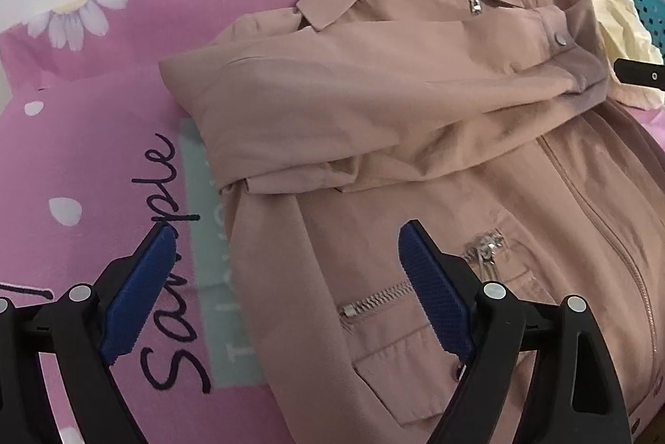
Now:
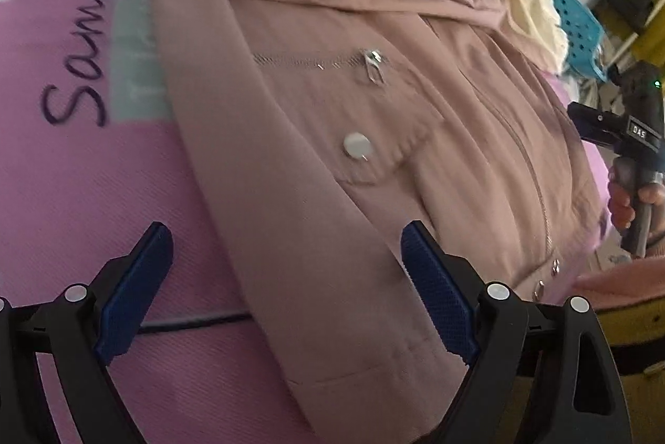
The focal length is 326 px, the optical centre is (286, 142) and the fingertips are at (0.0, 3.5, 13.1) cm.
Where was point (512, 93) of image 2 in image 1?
[631, 197]
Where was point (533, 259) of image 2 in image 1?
[635, 400]
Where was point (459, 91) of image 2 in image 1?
[580, 251]
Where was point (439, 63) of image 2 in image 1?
[558, 213]
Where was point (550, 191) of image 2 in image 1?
[664, 309]
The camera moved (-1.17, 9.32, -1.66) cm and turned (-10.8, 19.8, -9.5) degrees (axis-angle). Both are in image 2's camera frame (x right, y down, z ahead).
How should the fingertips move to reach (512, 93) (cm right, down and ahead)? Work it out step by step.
Same point in image 1: (631, 197)
Lens distortion: too large to triangulate
Depth ≈ 24.5 cm
Right of the camera ≈ 20.9 cm
Down from the camera ≈ -4.5 cm
Offset = (right, down, depth) - fingertips = (20.9, -4.5, 24.5) - (0.0, 3.5, 13.1) = (20.9, -8.0, 11.4) cm
Would the fingertips close on that exact spot? no
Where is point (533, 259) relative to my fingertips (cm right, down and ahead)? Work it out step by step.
Same point in image 1: (635, 400)
Lens distortion: too large to triangulate
Depth ≈ 15.7 cm
Right of the camera ≈ 16.2 cm
Down from the camera ≈ 7.6 cm
Offset = (right, down, depth) - fingertips = (16.2, 7.6, 15.7) - (0.0, 3.5, 13.1) = (16.2, 4.1, 2.6) cm
Would the fingertips close on that exact spot? no
